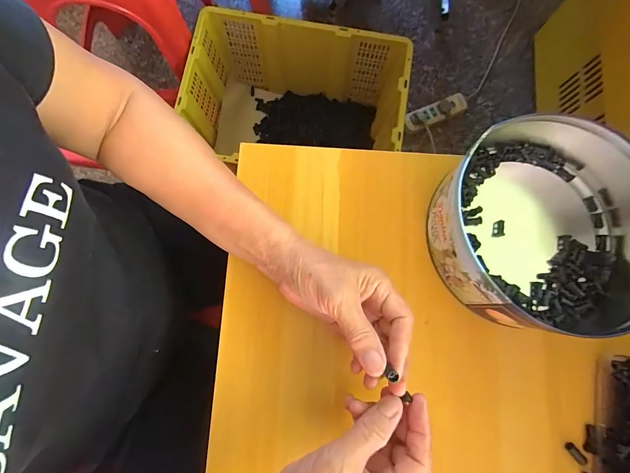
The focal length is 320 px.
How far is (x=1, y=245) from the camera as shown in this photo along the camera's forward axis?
17.0 centimetres

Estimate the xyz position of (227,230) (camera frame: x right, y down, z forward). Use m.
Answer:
(-0.081, -0.005, 0.301)

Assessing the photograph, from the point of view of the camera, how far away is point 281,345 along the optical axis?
32.8cm

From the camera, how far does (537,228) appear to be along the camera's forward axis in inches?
16.39

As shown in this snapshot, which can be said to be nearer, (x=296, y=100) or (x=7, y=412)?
(x=7, y=412)

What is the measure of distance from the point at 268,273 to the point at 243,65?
74.0cm

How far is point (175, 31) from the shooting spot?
0.66m

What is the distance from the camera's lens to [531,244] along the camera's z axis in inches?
16.82

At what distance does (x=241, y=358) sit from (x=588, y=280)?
358 mm

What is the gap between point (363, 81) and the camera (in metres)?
0.85

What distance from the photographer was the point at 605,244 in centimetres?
33.3

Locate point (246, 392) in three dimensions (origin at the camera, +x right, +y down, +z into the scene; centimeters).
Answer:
(-6.8, 15.4, 32.0)

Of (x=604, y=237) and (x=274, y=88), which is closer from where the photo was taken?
(x=604, y=237)

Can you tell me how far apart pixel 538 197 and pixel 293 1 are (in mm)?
1001

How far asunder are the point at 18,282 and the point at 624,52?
1.40 meters

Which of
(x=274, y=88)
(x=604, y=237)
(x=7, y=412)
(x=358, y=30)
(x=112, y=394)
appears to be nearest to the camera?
(x=7, y=412)

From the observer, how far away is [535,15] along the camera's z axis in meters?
1.11

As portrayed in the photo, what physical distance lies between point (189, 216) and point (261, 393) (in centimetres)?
18.7

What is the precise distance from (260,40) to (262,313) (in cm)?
70.4

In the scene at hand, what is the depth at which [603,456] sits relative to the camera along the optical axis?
29.6 cm

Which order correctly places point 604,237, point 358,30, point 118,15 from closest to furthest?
point 604,237, point 118,15, point 358,30

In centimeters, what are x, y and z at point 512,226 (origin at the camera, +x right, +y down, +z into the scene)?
(26.5, -1.4, 43.3)
